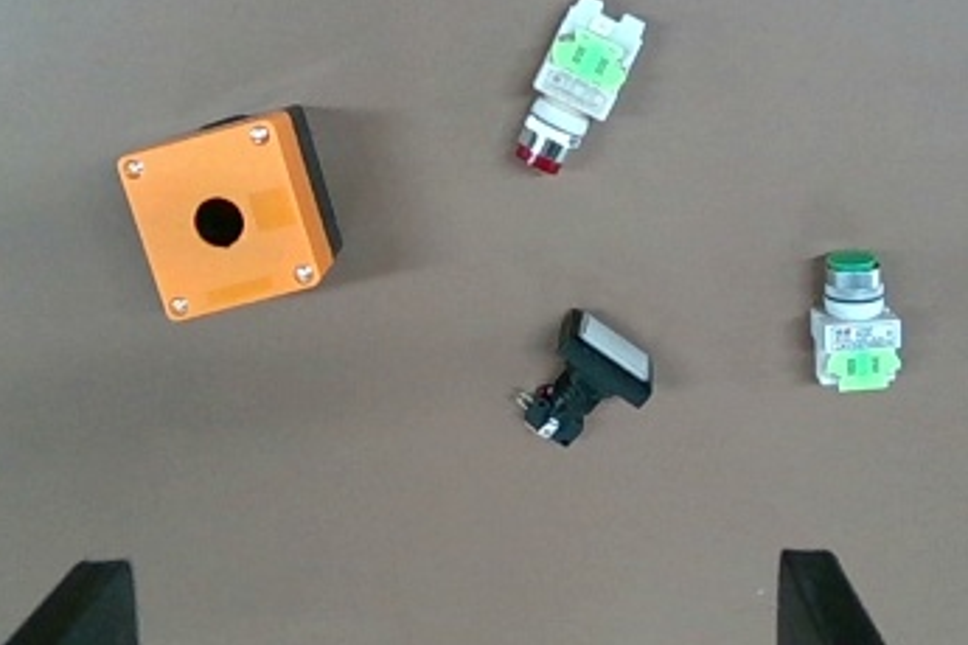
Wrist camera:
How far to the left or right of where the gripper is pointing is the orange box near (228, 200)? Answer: Should be 4.8 inches to the left.
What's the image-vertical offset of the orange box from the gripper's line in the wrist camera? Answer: 0.9 inches up relative to the gripper axis.
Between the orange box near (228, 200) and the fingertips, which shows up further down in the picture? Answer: The fingertips are further down in the picture.
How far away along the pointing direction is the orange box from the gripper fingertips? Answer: Estimated 12.2 inches.
